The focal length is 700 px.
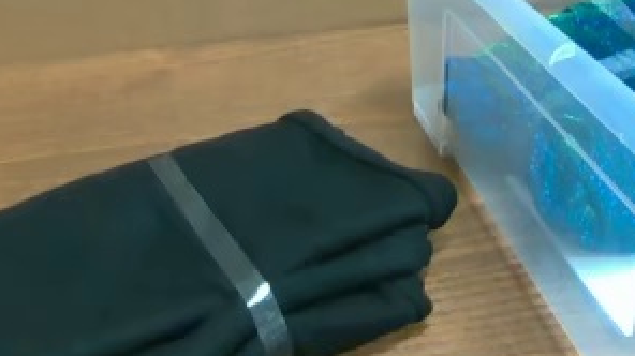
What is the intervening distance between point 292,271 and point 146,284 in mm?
63

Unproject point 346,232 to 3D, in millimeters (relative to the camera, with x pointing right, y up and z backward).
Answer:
(12, -25, -322)

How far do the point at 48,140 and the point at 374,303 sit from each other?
0.937 ft

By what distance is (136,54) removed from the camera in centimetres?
59.3

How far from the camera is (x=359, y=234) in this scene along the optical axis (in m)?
0.323

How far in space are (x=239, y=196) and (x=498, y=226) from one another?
137mm

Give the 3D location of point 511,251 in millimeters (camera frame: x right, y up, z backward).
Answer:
(97, -38, -370)

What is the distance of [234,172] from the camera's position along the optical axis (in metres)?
0.366

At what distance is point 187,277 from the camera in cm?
29.8

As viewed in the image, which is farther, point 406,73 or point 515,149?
point 406,73

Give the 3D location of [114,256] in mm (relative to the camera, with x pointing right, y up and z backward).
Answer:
(-92, -36, -308)

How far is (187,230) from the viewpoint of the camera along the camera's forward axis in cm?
32.4

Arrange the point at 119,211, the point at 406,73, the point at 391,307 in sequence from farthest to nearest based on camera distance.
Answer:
the point at 406,73 → the point at 119,211 → the point at 391,307

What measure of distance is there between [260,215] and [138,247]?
2.36 inches

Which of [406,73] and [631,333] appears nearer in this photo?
[631,333]

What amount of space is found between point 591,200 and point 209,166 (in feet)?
0.618

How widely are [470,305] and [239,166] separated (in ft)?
0.444

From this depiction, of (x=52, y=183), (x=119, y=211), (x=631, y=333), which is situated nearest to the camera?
(x=631, y=333)

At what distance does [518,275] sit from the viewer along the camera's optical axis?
0.354 meters

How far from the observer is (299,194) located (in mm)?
349

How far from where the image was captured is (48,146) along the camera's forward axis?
47.0 centimetres

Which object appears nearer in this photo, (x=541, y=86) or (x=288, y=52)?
(x=541, y=86)

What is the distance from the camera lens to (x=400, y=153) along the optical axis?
17.74 inches
